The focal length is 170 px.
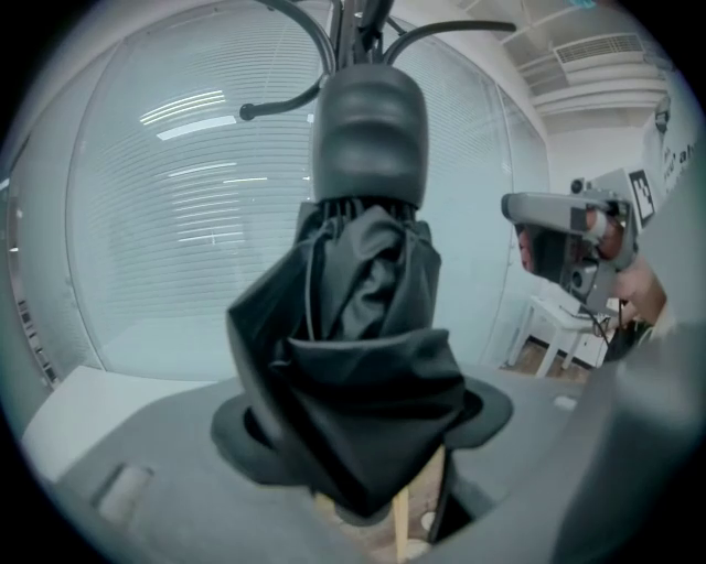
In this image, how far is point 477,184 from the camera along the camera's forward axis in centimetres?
68.6

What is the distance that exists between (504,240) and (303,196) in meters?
1.202

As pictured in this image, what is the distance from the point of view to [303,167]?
43.9cm

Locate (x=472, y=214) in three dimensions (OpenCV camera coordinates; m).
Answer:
(0.595, -0.346, 0.724)

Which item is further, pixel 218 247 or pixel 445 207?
pixel 445 207

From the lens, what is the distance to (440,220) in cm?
67.2

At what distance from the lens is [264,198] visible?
1.402 feet

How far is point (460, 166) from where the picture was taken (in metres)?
0.632

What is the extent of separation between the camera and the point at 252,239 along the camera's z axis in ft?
1.463

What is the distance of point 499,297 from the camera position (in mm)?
975

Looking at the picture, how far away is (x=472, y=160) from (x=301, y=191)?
2.819 ft

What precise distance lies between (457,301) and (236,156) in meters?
1.109

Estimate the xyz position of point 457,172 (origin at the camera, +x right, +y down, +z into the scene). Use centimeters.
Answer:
(47.4, -51.7, 63.5)

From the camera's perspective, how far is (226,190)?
14.92 inches

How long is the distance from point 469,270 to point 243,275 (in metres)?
1.012

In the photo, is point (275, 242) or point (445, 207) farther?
point (445, 207)

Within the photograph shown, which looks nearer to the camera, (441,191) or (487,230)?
(441,191)
